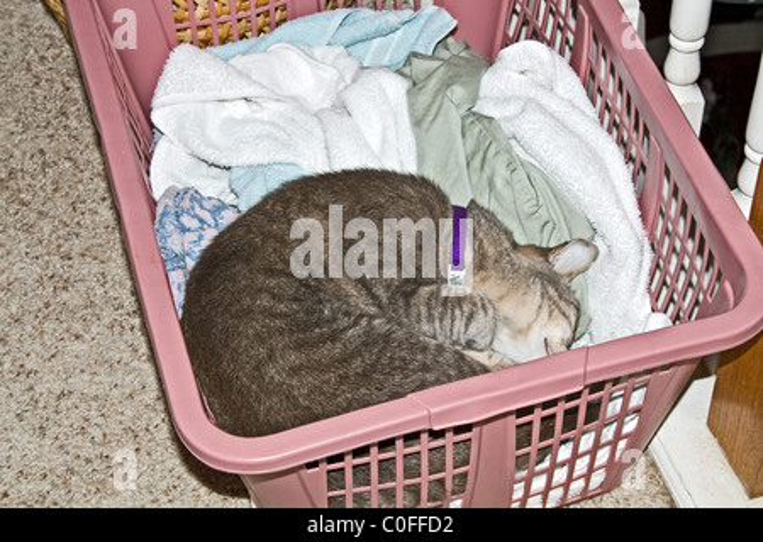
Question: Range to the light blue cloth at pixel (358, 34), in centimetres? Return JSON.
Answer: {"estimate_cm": 138.7}

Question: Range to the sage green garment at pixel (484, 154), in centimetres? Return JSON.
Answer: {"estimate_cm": 131.4}

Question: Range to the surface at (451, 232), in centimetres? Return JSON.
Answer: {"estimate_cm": 122.0}

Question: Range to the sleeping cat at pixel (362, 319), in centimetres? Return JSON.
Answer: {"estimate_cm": 116.0}

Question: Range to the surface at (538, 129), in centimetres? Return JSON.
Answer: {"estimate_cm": 129.6}

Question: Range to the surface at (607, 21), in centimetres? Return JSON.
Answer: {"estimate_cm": 122.3}

